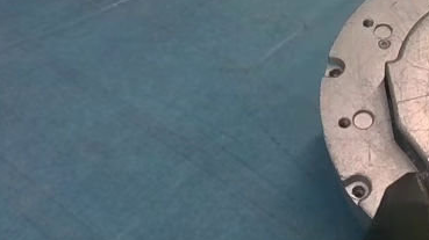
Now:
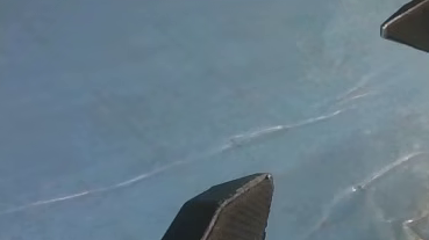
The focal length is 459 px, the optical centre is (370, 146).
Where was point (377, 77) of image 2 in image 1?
out of view
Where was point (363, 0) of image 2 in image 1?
out of view
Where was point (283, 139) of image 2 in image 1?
out of view
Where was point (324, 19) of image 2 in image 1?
out of view
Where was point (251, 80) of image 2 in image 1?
out of view
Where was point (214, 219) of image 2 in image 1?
on the gripper
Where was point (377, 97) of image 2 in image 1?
out of view
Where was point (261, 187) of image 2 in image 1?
on the gripper
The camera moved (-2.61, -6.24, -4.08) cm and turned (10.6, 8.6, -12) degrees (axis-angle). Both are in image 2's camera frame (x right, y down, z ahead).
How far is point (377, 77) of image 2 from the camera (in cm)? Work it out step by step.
Match in image 1: out of view, so can't triangulate
Depth by eye ≈ 37.1 cm
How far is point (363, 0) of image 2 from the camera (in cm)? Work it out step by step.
Match in image 1: out of view, so can't triangulate
Depth by eye ≈ 49.0 cm
